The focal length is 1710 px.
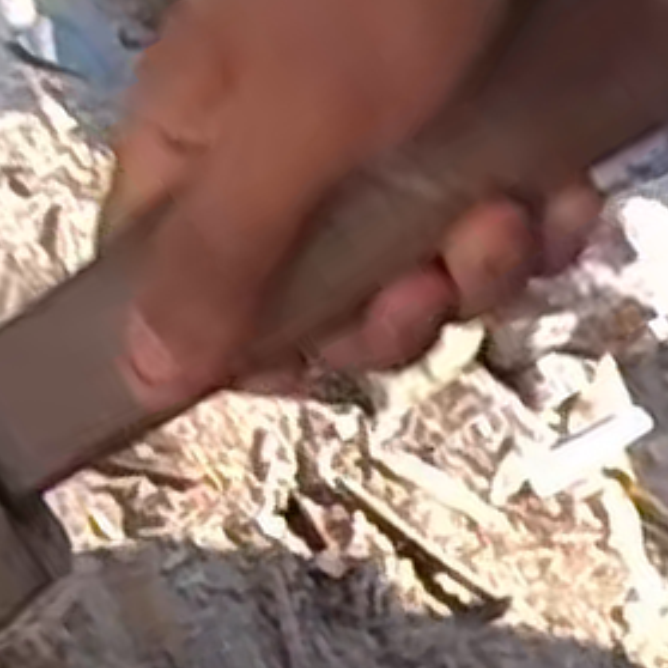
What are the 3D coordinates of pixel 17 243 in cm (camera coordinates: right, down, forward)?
(-10.3, -3.0, 55.4)

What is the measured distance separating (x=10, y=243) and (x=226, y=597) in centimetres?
14.9

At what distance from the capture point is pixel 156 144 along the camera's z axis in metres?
0.32

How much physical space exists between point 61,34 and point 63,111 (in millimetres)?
39

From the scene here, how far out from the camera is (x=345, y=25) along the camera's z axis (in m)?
0.28

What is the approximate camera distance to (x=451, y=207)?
30.5 cm

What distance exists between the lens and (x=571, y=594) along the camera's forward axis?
0.50 metres

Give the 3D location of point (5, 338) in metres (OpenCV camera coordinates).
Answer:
(-0.063, 0.001, 0.326)

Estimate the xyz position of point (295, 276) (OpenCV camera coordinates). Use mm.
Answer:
(-7, -10, 305)

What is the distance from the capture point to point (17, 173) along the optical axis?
0.58 m

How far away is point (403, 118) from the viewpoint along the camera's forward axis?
0.965 feet

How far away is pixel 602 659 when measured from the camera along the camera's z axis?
1.596 ft

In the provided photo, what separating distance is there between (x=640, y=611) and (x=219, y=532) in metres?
0.12

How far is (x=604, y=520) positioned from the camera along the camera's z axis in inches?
20.32

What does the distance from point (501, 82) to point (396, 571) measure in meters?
0.22

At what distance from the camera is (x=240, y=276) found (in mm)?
300

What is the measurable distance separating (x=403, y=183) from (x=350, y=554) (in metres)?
0.21
